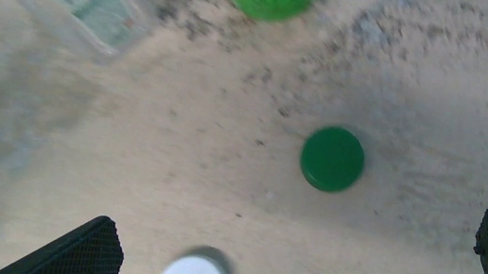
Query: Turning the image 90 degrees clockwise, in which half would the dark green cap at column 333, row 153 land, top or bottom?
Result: bottom
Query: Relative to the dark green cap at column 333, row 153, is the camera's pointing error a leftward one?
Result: yes
